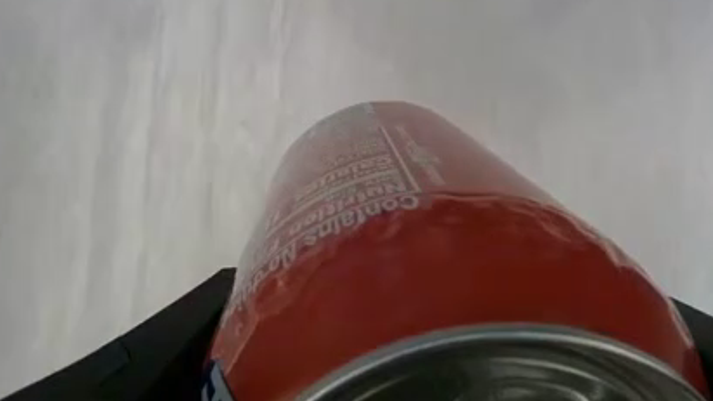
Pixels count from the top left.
Question: Give the depth of the red can @ <444, 309> relative to the camera. Answer in centimetres.
Answer: 6.2

Question: Compute the depth of the surface at <602, 49> in camera coordinates. Answer in centimetres.
Answer: 23.5

Question: How far does the surface at <148, 370> lie from the point of view of this shot (centimetres)?
Answer: 6.8

Question: please estimate depth for the surface at <575, 207>
Answer in centimetres.
Answer: 22.6

Question: Say which is nearer to the lens: the surface at <327, 61> or the surface at <588, 280>.
Answer: surface at <588, 280>

